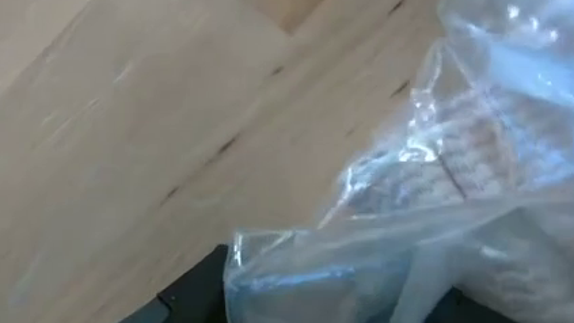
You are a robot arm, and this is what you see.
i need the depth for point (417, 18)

roughly 0.12 m

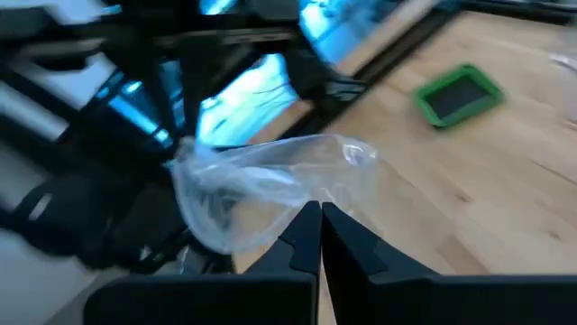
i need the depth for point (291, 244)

roughly 0.07 m

